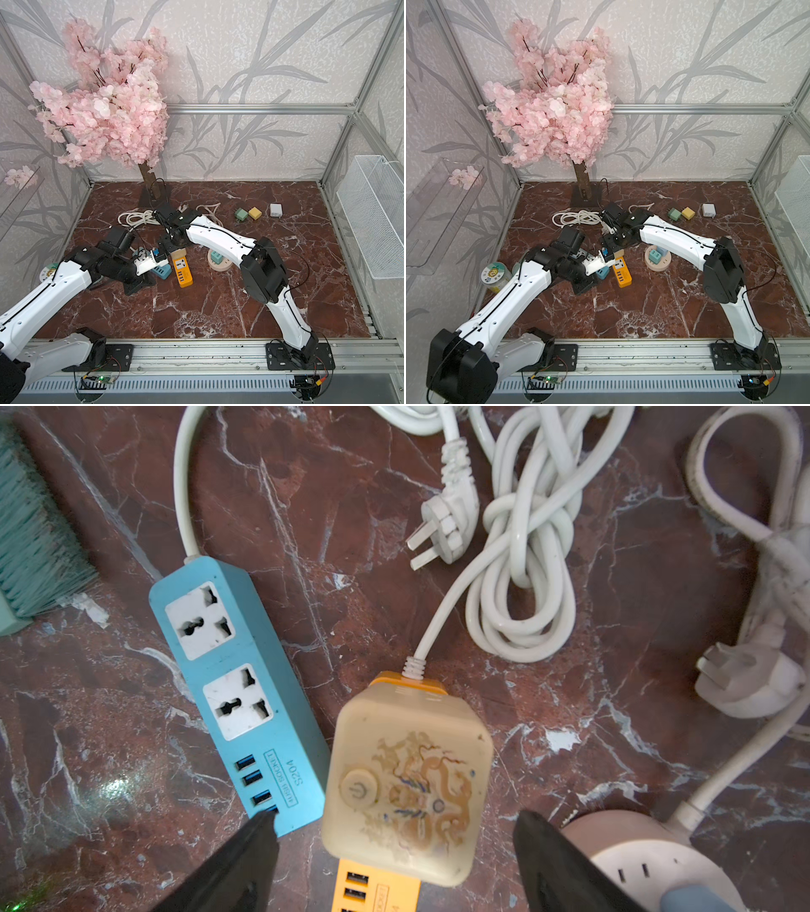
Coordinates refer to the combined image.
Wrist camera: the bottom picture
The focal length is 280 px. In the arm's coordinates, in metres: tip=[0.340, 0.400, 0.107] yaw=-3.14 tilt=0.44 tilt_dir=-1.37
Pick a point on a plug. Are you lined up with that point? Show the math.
Plug: pixel (408, 791)
Spot straight below the gripper: (399, 816)
Offset right in the image ≈ 0.004 m
Offset up in the image ≈ 0.008 m
Image right, in the arm's axes = (cos(yaw), sin(yaw)) = (cos(-3.14), sin(-3.14)) = (-1.000, -0.002)
Image up, in the arm's axes = (-sin(yaw), cos(yaw)) = (0.002, -1.000)
Move = offset right * image right + offset up * image up = 0.004 * (-1.000, -0.002) + 0.008 * (0.002, -1.000) = (-0.004, -0.008) m
Goal = tip + move = (0.340, 0.400) + (-0.004, -0.008) = (0.336, 0.392) m
Length of the move = sqrt((-0.004)^2 + (-0.008)^2) = 0.009 m
Lined up (within 0.02 m)? 0.009 < 0.02, so yes
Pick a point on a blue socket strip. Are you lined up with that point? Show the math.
Blue socket strip: pixel (236, 685)
Spot straight below the gripper: (399, 816)
Offset right in the image ≈ -0.101 m
Offset up in the image ≈ 0.033 m
Image right, in the arm's axes = (cos(yaw), sin(yaw)) = (cos(-3.14), sin(-3.14)) = (-1.000, -0.002)
Image up, in the arm's axes = (-sin(yaw), cos(yaw)) = (0.002, -1.000)
Move = offset right * image right + offset up * image up = -0.101 * (-1.000, -0.002) + 0.033 * (0.002, -1.000) = (0.101, -0.033) m
Goal = tip + move = (0.340, 0.400) + (0.101, -0.033) = (0.441, 0.367) m
Length of the move = sqrt(0.101^2 + (-0.033)^2) = 0.106 m
Lined up (within 0.02 m)? 0.106 >= 0.02, so no
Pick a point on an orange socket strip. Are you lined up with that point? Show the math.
Orange socket strip: pixel (377, 887)
Spot straight below the gripper: (399, 816)
Offset right in the image ≈ -0.017 m
Offset up in the image ≈ -0.076 m
Image right, in the arm's axes = (cos(yaw), sin(yaw)) = (cos(-3.14), sin(-3.14)) = (-1.000, -0.002)
Image up, in the arm's axes = (-sin(yaw), cos(yaw)) = (0.002, -1.000)
Move = offset right * image right + offset up * image up = -0.017 * (-1.000, -0.002) + (-0.076) * (0.002, -1.000) = (0.017, 0.076) m
Goal = tip + move = (0.340, 0.400) + (0.017, 0.076) = (0.357, 0.476) m
Length of the move = sqrt(0.017^2 + 0.076^2) = 0.078 m
Lined up (within 0.02 m)? 0.078 >= 0.02, so no
